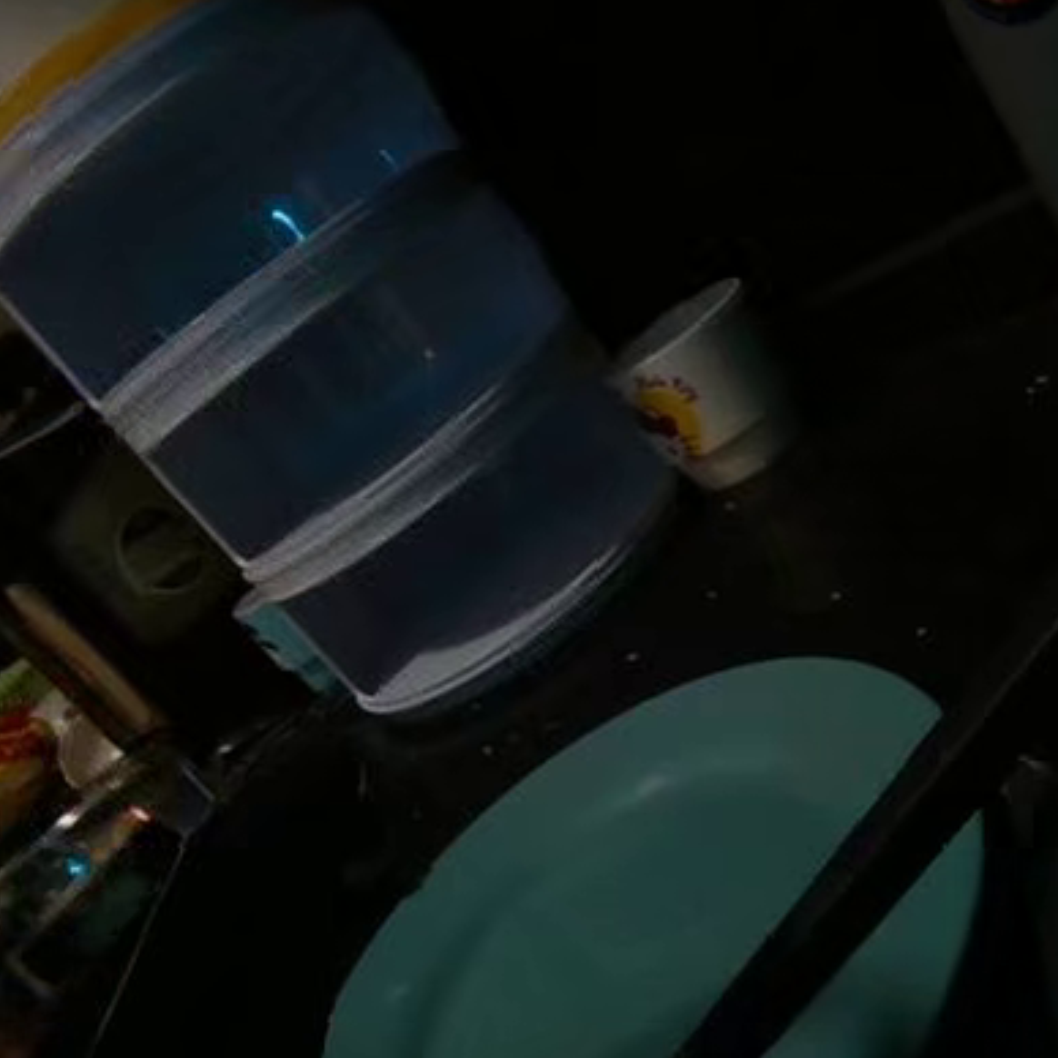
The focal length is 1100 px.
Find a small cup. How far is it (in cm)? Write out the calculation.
Position in the image: (702, 383)
Edges: (649, 436), (765, 355)
Apparent size = √((765 - 649)² + (436 - 355)²) = 141 px
True size ≈ 7.1 cm
Depth = focal length × true size / apparent size = 1100 × 7.1 / 141 = 55.4 cm
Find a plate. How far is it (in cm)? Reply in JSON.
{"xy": [527, 991], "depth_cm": 31.5}
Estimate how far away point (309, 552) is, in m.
0.553
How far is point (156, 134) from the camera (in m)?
0.479
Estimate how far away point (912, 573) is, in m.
0.384
